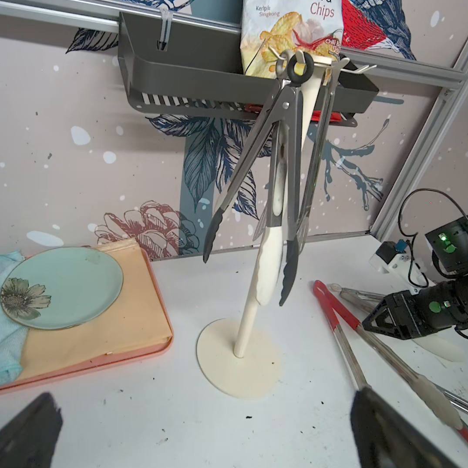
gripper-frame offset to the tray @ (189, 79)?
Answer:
Left: 0.5 inches, up: 3.5 inches and forward: 13.4 inches.
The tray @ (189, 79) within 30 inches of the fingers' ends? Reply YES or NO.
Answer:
YES.
